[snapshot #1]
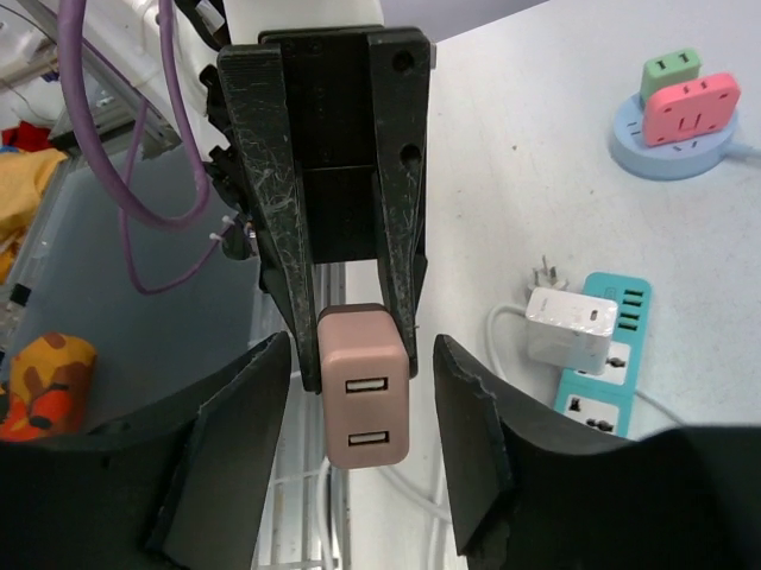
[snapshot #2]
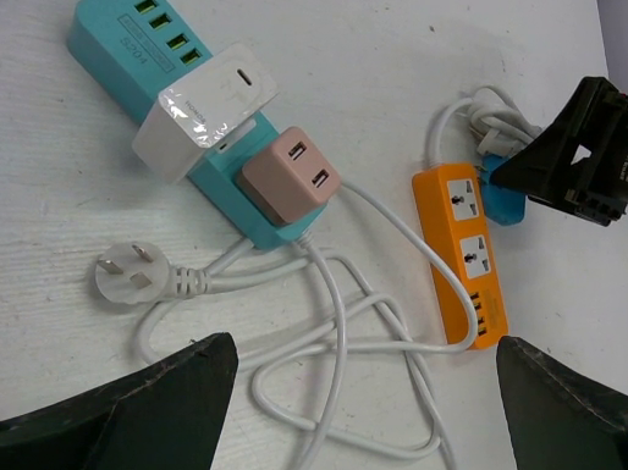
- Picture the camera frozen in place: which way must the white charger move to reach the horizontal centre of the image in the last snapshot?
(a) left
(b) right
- b
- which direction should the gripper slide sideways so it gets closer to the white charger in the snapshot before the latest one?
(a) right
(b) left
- a
